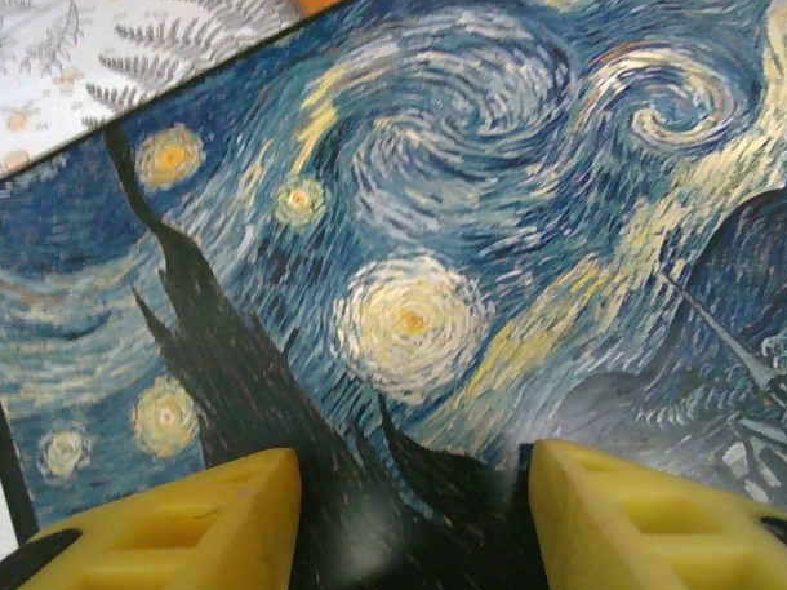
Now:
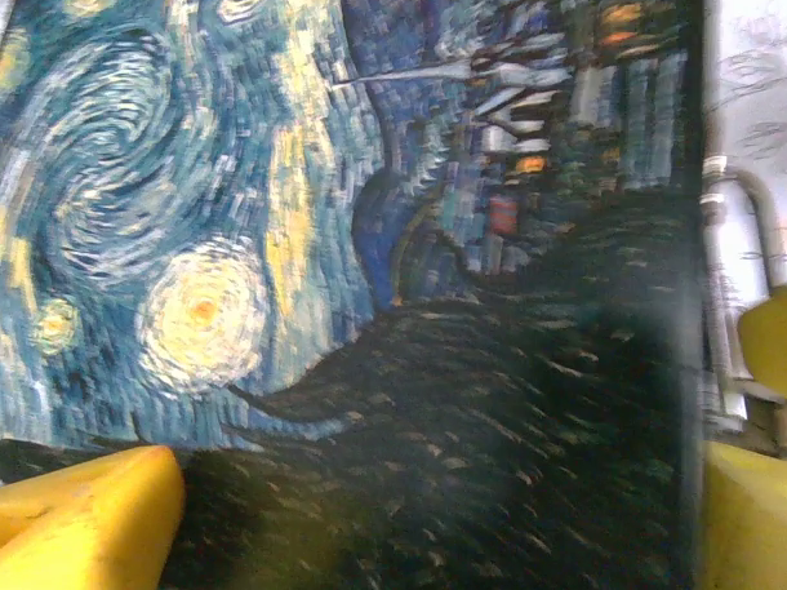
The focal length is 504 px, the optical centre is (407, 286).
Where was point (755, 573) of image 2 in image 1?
on the gripper
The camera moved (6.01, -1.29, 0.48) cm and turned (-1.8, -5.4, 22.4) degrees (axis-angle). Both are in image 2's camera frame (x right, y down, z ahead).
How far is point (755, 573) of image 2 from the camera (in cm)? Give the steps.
Same point in image 1: it moves with the camera, so can't triangulate
Depth by eye ~ 6.8 cm
